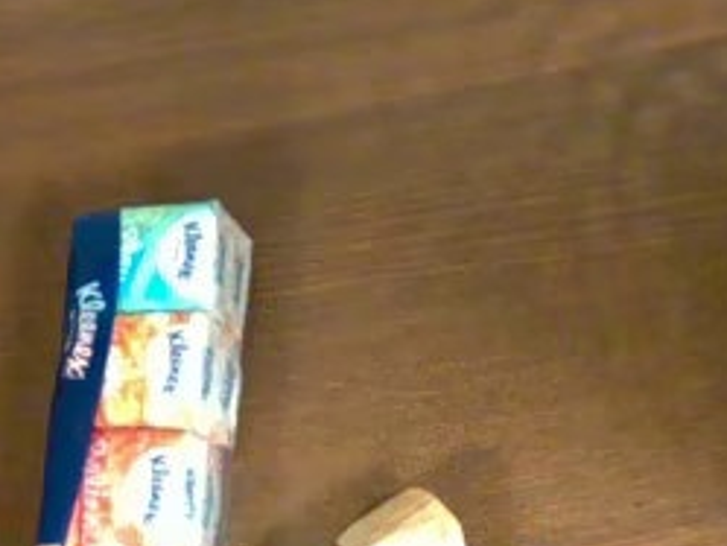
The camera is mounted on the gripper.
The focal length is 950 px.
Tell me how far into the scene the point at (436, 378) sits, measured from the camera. Roughly 0.456 m.
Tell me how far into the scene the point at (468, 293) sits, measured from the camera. Roughly 0.468 m.
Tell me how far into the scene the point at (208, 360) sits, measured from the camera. Roughly 0.420 m.
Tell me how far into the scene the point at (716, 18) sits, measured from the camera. Roughly 0.500 m.
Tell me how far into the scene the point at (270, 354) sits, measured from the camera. Roughly 0.473 m.
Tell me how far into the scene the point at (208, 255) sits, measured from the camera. Roughly 0.428 m.
